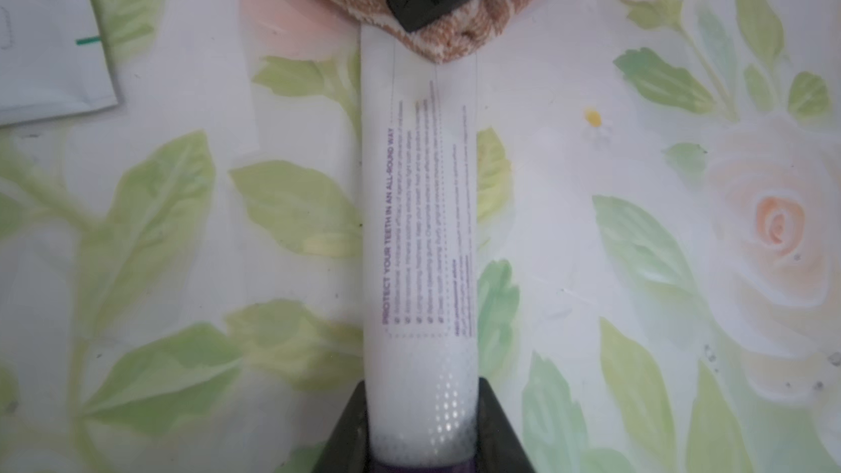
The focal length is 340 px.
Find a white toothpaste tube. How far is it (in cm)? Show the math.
Pixel: (417, 230)
Opposite edges: (363, 273), (475, 273)
Span in the image = 475 − 363 = 112 px
Actual span ≈ 3.3 cm
Depth = focal length × actual span ÷ span in the image = 340 × 3.3 ÷ 112 = 10.0 cm
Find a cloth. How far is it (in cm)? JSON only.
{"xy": [449, 13], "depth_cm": 12.0}
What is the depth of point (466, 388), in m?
0.082
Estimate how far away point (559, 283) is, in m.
0.120
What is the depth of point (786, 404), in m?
0.126
